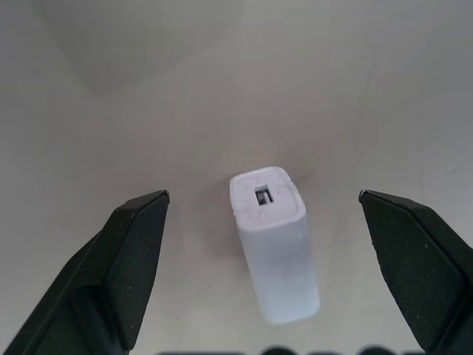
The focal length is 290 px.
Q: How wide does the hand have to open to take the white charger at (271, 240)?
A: 2.0 cm
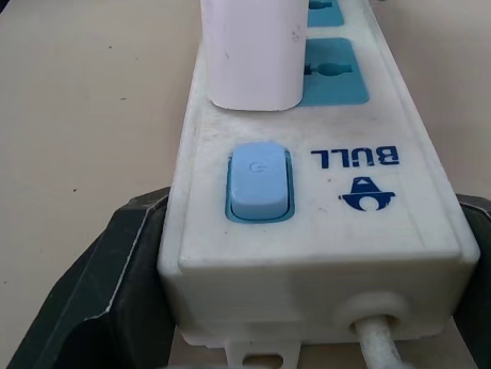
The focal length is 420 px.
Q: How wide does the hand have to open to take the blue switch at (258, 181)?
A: 1.2 cm
